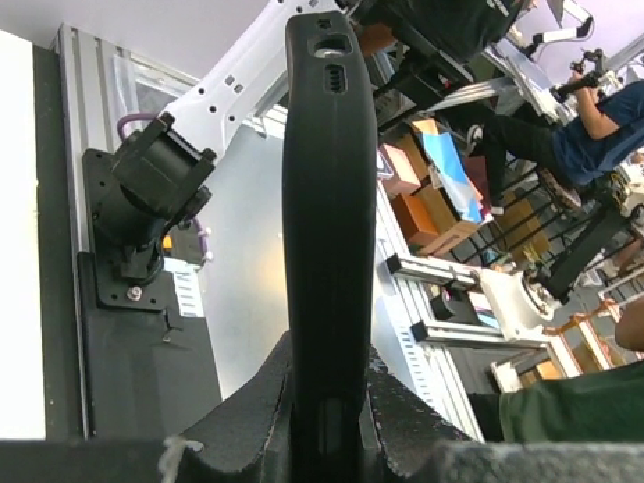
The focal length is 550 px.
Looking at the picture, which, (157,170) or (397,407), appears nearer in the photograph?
(397,407)

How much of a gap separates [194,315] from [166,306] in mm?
33

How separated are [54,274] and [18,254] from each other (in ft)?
0.116

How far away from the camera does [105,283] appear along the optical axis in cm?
52.7

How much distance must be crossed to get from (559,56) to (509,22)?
2.043 m

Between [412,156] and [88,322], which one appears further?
[412,156]

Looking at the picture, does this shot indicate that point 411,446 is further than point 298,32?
No

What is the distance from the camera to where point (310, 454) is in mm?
89

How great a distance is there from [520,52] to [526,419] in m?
3.006

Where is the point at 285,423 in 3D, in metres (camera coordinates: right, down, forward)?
(-0.006, 0.029, 0.084)

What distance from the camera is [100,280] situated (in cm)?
52.6

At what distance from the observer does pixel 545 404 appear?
3.475 ft

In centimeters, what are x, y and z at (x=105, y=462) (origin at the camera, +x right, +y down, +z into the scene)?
(-1.3, 1.4, 3.3)

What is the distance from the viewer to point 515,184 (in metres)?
3.421

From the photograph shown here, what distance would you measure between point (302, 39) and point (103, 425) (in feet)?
1.463

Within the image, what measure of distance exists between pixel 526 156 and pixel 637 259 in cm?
165.4

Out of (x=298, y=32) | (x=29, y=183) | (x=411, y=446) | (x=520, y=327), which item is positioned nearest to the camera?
(x=411, y=446)

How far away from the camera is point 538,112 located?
297.6cm

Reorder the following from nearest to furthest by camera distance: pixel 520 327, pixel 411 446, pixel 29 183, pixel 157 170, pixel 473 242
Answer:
pixel 411 446 < pixel 157 170 < pixel 29 183 < pixel 520 327 < pixel 473 242

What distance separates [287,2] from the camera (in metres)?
0.497

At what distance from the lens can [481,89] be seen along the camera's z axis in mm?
3282

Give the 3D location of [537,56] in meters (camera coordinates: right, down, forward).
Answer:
(1.454, -1.241, 3.713)

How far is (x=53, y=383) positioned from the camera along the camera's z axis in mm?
452
